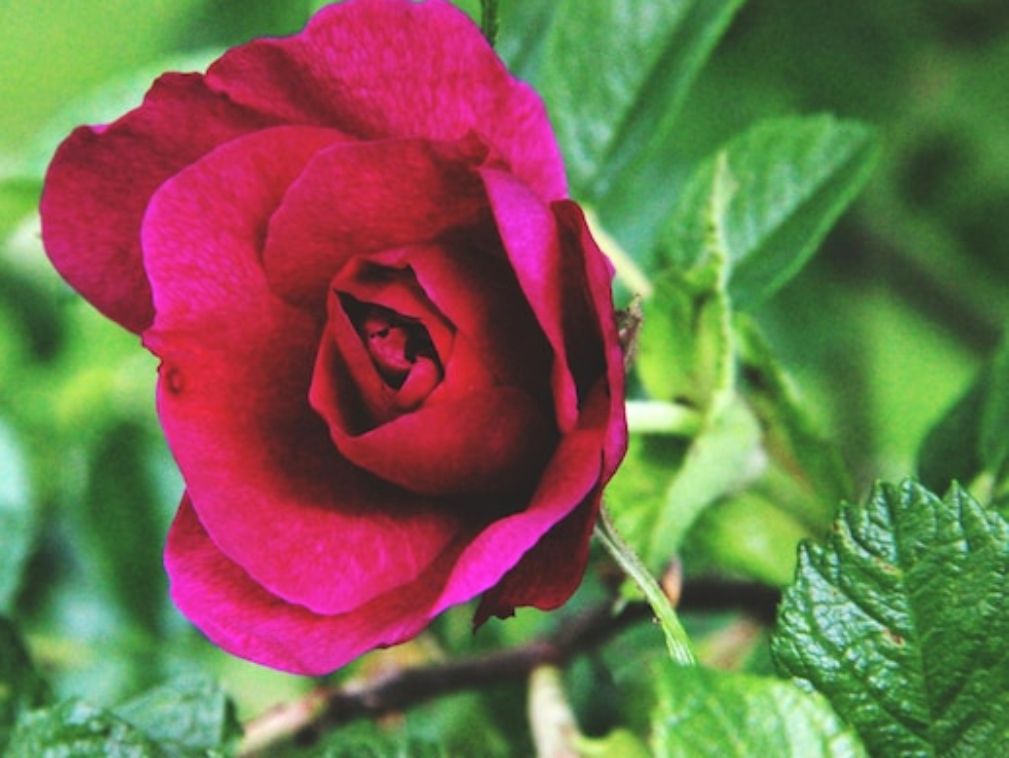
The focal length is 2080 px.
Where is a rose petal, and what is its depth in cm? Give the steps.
Location: (263, 396)
Opposite edges: (189, 166), (341, 610)
Apparent size = sqrt((341 - 189)**2 + (610 - 166)**2) = 469 px
Actual size ~ 5.1 cm
Depth = focal length * actual size / apparent size = 2080 * 5.1 / 469 = 22.6 cm
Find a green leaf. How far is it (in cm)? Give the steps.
Location: (692, 318)
Opposite edges: (676, 402), (723, 164)
Apparent size = sqrt((723 - 676)**2 + (402 - 164)**2) = 243 px
Actual size ~ 3.1 cm
Depth = focal length * actual size / apparent size = 2080 * 3.1 / 243 = 26.5 cm
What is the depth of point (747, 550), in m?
0.281
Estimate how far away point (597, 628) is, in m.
0.297
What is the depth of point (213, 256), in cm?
22.8
